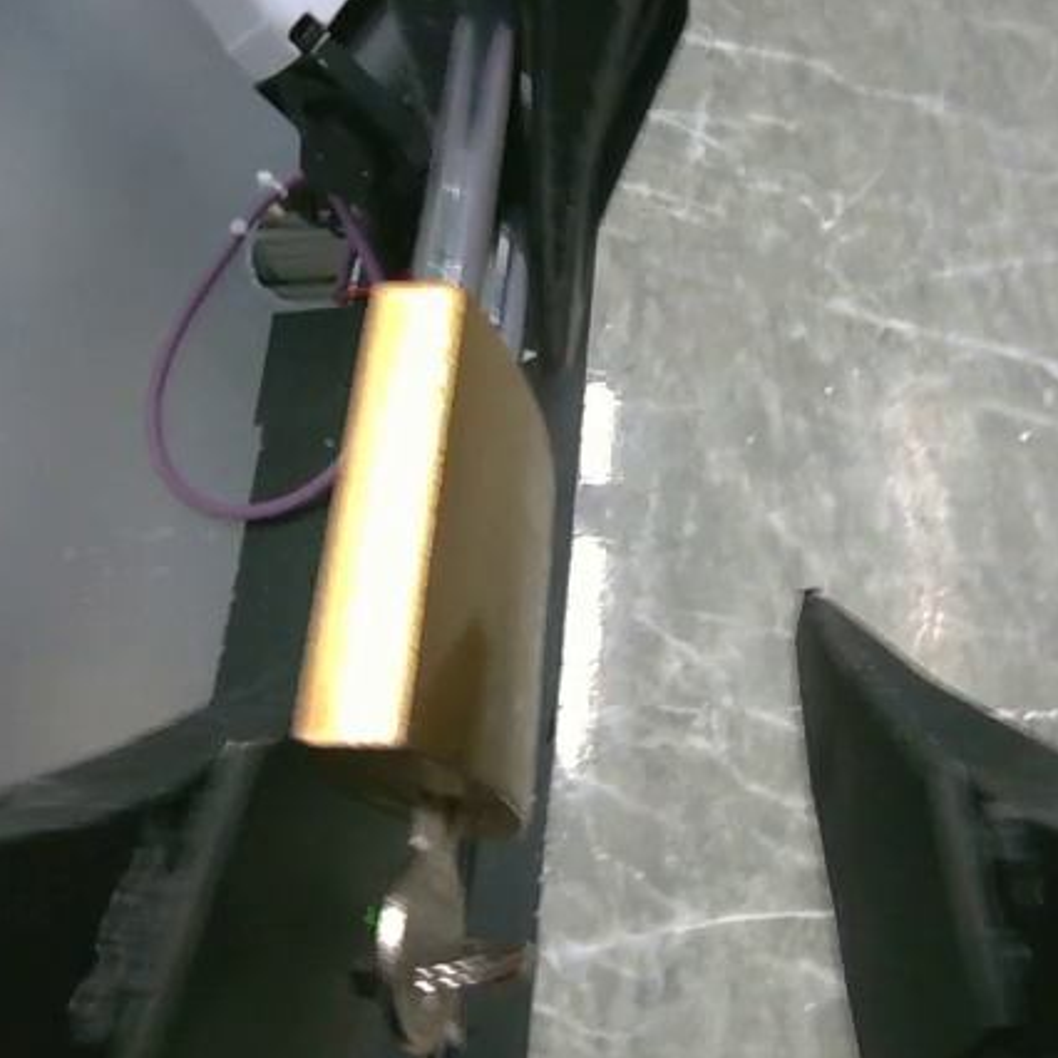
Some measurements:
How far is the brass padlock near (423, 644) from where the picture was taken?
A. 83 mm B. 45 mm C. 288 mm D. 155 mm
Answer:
A
